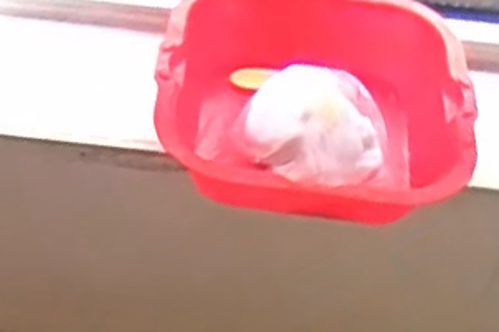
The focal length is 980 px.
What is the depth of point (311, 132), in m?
0.572
